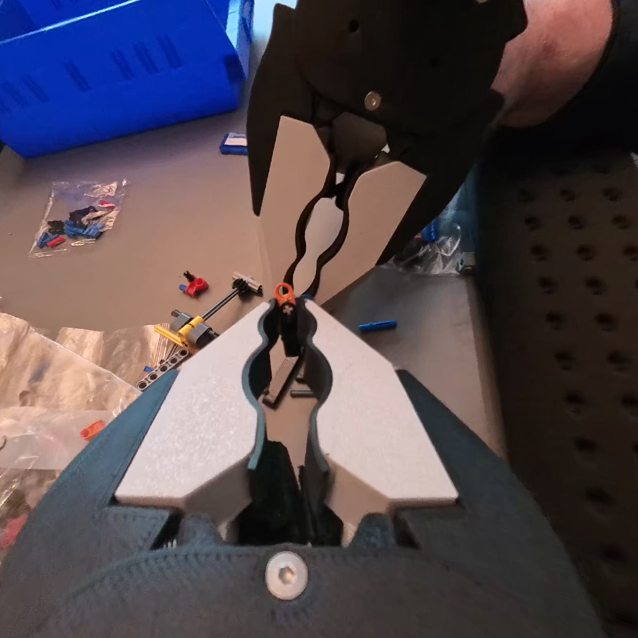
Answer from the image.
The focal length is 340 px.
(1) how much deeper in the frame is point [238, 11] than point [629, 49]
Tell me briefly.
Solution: About 0.128 m.
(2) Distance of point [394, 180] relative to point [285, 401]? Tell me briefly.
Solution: Around 0.140 m, point to point.
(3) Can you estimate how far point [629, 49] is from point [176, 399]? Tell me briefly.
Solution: About 0.286 m apart.
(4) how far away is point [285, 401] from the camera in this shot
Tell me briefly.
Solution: Somewhere near 0.215 m.
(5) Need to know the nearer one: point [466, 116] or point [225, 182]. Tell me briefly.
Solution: Point [466, 116], it seems.
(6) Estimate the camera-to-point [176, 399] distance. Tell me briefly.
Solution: The depth is 0.081 m.
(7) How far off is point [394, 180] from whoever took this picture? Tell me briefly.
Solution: About 0.146 m.
